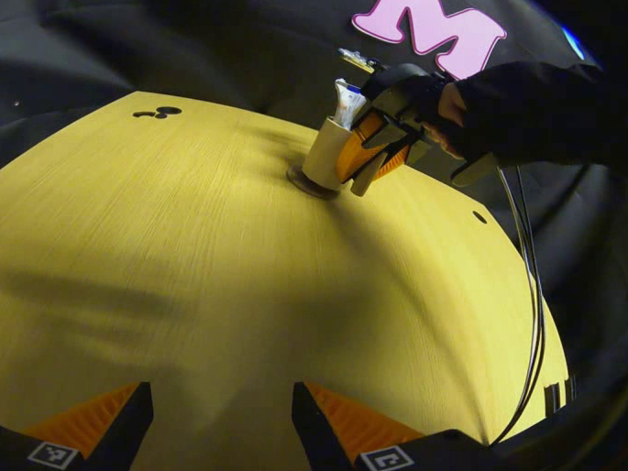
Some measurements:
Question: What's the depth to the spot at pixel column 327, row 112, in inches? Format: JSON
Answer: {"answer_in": 26.2}

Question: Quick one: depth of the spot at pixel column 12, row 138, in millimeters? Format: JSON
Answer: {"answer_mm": 368}

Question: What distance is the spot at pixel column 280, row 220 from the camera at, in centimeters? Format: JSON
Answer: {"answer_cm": 36.5}

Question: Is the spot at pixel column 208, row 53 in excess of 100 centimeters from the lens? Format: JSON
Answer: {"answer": false}

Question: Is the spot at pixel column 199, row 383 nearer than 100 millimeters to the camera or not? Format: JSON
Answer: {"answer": false}

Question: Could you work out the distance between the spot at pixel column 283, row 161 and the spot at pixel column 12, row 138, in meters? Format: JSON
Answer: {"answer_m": 0.635}

